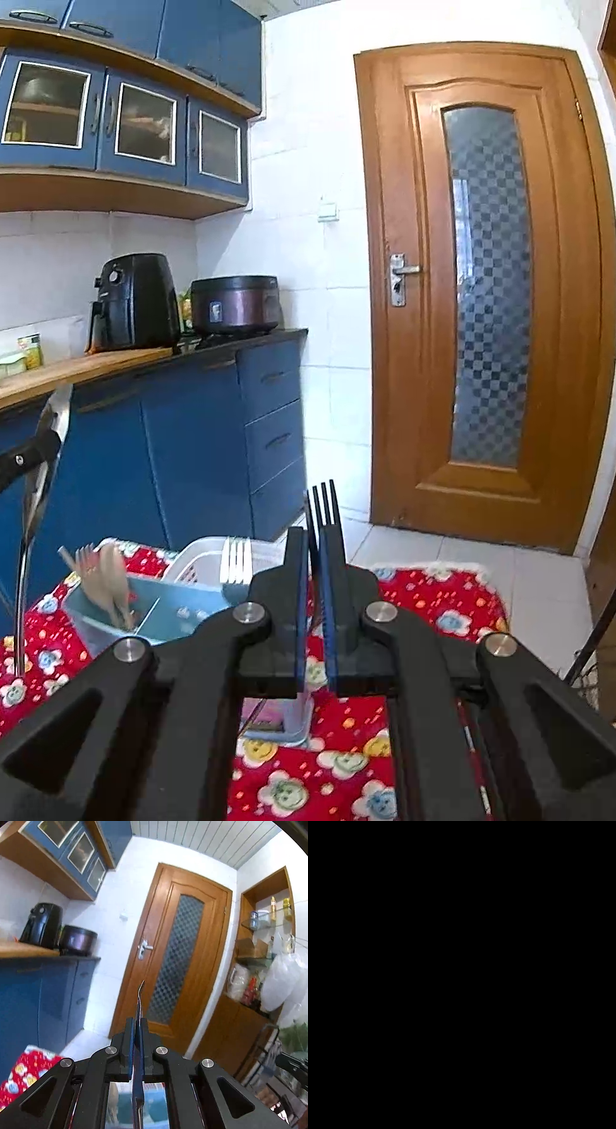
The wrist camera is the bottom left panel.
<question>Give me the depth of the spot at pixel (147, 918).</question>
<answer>around 127.8 centimetres</answer>
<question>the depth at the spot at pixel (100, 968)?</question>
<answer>around 132.1 centimetres</answer>
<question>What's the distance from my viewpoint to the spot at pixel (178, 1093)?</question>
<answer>around 4.7 centimetres</answer>
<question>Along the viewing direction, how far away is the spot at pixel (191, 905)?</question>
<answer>around 129.7 centimetres</answer>
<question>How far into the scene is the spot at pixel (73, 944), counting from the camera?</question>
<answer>around 97.2 centimetres</answer>
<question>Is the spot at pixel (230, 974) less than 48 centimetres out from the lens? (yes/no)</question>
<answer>no</answer>
